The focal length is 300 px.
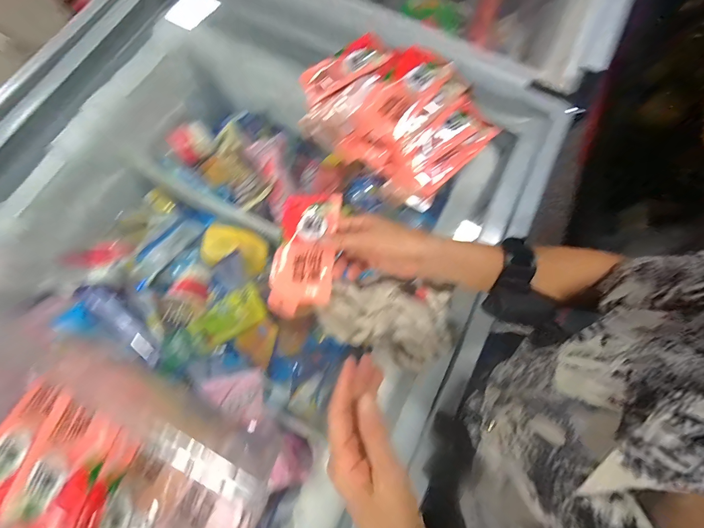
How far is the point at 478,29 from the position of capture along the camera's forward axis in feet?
2.886

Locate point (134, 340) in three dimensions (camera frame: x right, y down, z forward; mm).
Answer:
(-355, 124, 497)

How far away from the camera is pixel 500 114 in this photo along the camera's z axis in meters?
0.446

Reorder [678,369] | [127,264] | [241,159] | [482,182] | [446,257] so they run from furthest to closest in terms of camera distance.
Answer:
[241,159] > [127,264] > [482,182] > [446,257] > [678,369]

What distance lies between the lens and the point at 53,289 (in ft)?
1.698

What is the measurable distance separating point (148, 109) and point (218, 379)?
20.17 inches

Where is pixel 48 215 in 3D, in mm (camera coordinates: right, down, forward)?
(-506, -82, 509)

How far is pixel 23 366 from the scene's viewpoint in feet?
1.551

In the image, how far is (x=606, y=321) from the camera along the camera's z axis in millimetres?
250

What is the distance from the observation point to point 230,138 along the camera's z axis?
24.83 inches

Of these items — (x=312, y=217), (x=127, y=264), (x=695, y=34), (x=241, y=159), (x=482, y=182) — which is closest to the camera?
(x=312, y=217)

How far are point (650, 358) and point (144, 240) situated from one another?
27.17 inches

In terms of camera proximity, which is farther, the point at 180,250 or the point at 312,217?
the point at 180,250

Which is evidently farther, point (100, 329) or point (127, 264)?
point (127, 264)

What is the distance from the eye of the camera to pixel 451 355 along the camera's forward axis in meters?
0.366

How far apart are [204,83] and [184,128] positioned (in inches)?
4.63

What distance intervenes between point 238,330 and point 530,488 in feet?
1.376

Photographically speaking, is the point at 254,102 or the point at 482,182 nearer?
the point at 482,182

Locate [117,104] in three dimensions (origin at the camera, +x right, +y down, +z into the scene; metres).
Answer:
(-0.410, -0.280, 0.534)

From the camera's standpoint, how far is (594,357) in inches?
8.74

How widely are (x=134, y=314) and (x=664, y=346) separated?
651mm

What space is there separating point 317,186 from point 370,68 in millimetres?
226

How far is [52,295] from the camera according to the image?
516 mm
